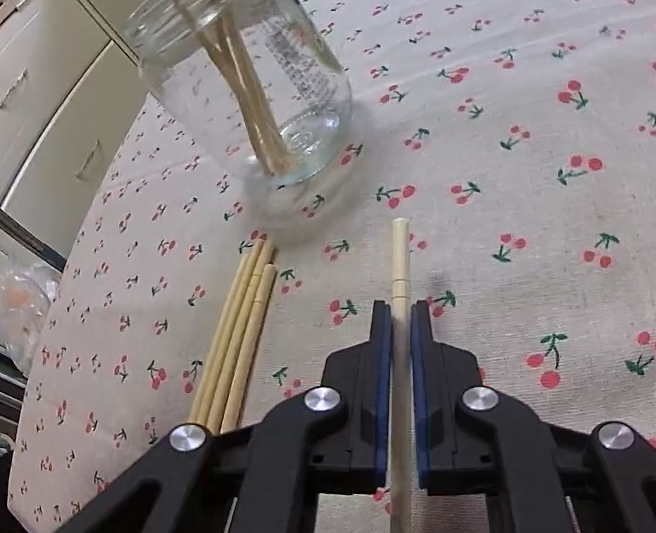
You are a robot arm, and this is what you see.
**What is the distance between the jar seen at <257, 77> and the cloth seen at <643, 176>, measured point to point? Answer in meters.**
0.162

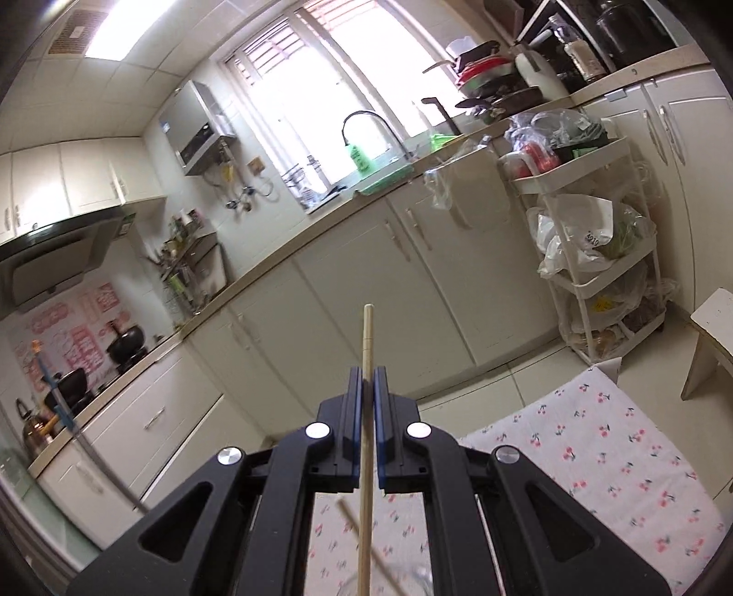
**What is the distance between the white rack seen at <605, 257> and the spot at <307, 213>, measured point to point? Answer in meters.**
1.325

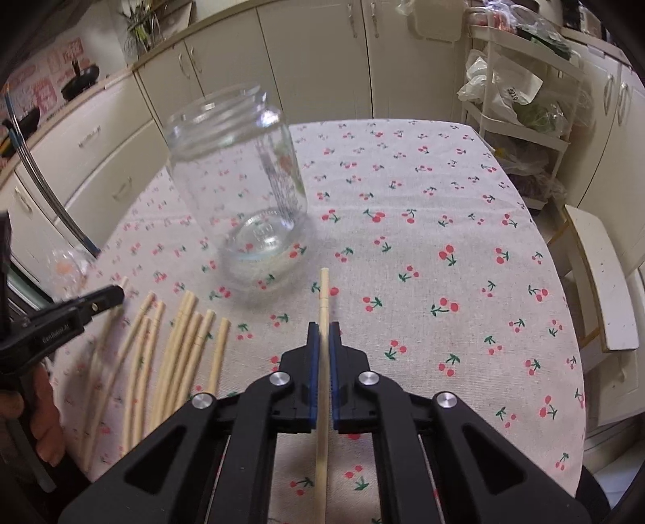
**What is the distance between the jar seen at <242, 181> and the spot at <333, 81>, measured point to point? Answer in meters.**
0.889

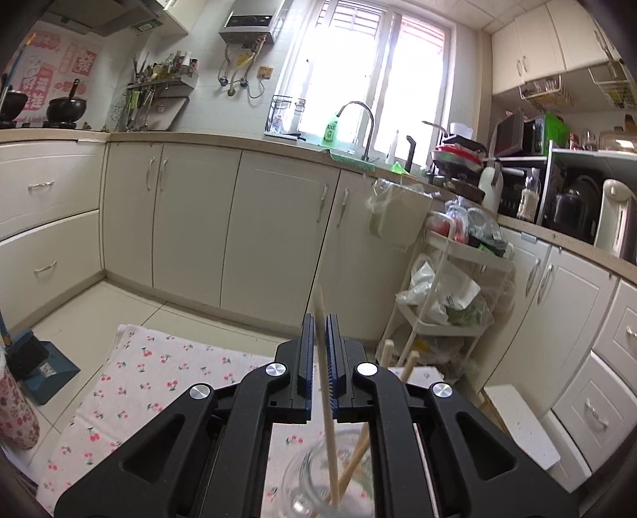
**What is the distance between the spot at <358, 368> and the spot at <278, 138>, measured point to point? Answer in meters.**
1.456

